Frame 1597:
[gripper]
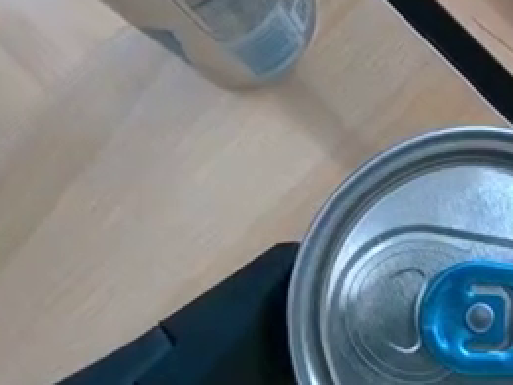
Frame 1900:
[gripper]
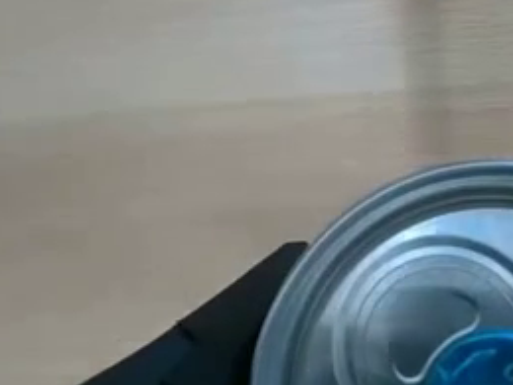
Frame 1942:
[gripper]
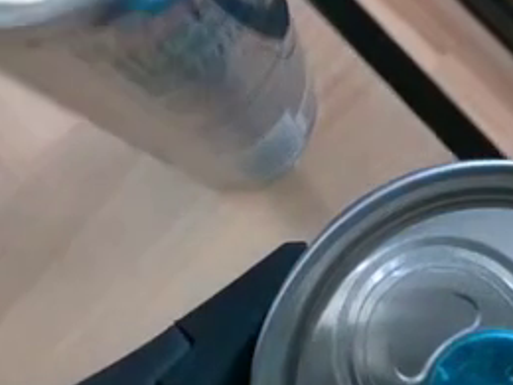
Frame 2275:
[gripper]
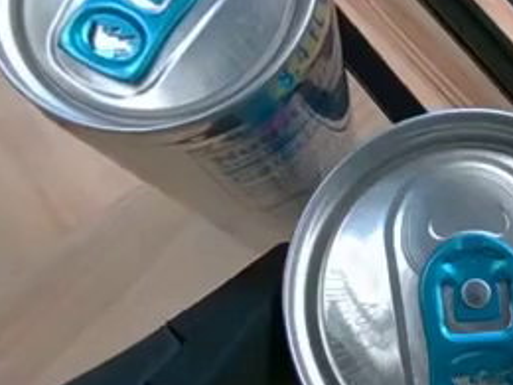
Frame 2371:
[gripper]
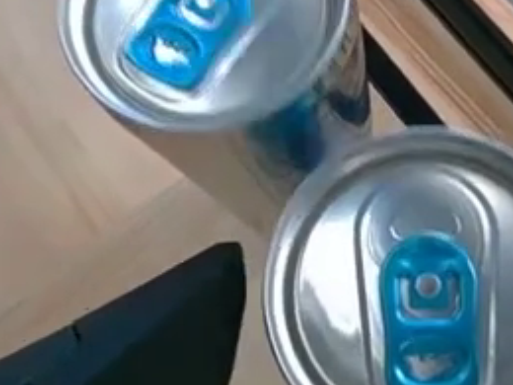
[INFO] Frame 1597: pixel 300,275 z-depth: 9 cm
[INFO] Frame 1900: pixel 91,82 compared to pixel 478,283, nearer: Pixel 478,283
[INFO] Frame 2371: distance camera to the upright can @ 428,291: 10 cm
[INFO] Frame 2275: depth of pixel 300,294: 9 cm
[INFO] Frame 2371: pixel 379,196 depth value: 10 cm
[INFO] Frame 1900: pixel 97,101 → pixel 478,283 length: 18 cm
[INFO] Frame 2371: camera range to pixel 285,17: 11 cm
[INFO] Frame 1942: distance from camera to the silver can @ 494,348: 7 cm
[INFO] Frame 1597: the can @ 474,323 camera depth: 8 cm
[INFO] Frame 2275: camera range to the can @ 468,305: 9 cm
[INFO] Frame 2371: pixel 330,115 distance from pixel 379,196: 3 cm
